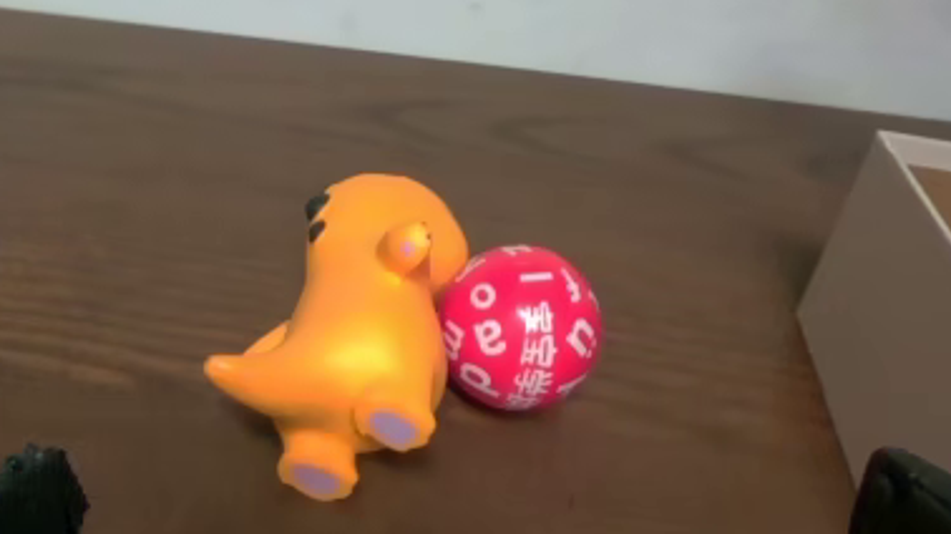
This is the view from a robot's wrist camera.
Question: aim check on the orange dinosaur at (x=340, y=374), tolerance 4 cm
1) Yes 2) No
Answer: 2) No

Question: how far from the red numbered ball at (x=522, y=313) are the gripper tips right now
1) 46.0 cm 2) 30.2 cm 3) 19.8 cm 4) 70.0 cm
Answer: 3) 19.8 cm

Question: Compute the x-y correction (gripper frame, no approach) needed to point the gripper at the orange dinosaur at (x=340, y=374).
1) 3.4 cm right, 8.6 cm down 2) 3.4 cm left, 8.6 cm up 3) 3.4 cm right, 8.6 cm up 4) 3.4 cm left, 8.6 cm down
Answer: 4) 3.4 cm left, 8.6 cm down

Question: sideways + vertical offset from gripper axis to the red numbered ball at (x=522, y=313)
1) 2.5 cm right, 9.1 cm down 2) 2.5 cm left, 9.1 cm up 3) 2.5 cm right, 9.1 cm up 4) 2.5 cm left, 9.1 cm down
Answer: 1) 2.5 cm right, 9.1 cm down

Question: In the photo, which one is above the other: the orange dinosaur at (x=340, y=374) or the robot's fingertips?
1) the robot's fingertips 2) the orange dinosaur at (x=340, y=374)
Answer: 2) the orange dinosaur at (x=340, y=374)

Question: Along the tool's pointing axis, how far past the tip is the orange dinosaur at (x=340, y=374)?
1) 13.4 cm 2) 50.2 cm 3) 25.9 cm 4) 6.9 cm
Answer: 1) 13.4 cm

